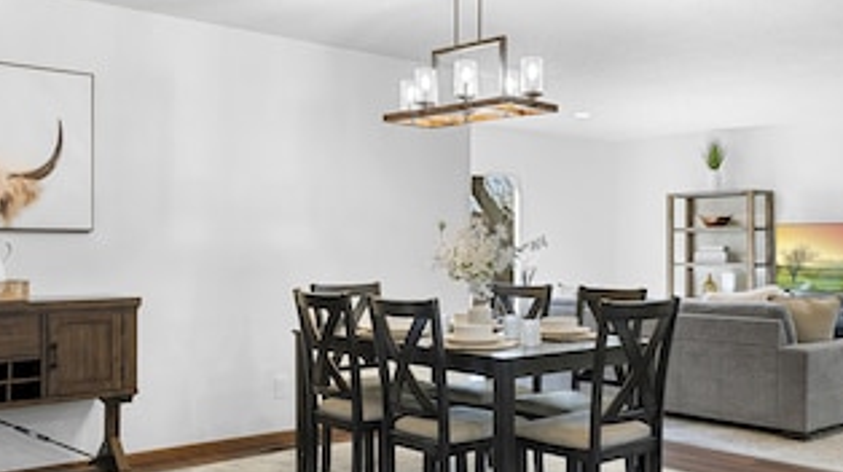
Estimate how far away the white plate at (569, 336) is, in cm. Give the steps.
Edge pixels: (541, 336), (597, 336)
Actual size ≈ 25.2 cm
Size in pixels = 597 - 541 = 56 px
Focal length ≈ 940 px
Depth = focal length * actual size / size in pixels = 940 * 25.2 / 56 = 423.0 cm
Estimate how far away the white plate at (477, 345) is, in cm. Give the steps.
Edge pixels: (444, 345), (517, 344)
Actual size ≈ 30.7 cm
Size in pixels = sqrt((517 - 444)^2 + (345 - 344)^2) = 73 px
Depth = focal length * actual size / size in pixels = 940 * 30.7 / 73 = 395.3 cm
